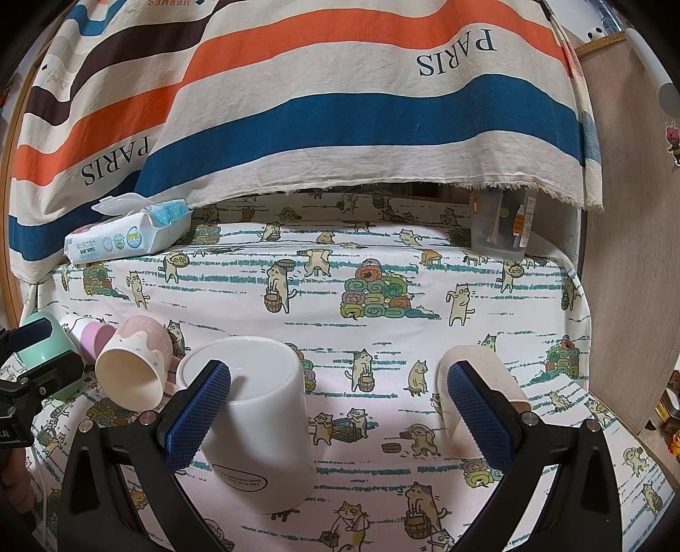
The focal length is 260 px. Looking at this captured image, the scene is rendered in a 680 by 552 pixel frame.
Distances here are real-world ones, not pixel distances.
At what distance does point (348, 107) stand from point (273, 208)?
207mm

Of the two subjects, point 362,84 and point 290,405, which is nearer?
point 290,405

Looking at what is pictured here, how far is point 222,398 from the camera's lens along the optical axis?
0.100 m

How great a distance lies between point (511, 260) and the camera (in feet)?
0.857

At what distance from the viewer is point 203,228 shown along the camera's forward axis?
35.2 cm

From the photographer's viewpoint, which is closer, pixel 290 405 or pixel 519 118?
pixel 290 405

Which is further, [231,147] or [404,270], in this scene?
[231,147]

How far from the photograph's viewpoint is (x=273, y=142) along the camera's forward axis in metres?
0.265

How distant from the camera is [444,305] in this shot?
27.4cm

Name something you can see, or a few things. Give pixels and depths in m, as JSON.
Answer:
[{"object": "white mug", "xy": [255, 421], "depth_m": 0.112}]

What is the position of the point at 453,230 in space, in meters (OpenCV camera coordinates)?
(0.170, -0.083, 0.360)

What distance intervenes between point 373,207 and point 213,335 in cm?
29.9

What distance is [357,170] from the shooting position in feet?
0.886

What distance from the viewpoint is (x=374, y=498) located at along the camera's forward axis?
0.476 ft

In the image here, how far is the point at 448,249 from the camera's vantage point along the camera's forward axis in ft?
0.953

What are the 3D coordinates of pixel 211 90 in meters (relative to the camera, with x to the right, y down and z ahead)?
(-0.168, -0.255, 0.237)

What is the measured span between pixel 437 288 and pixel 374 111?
8.33 inches

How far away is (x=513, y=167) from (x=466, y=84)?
4.44 inches
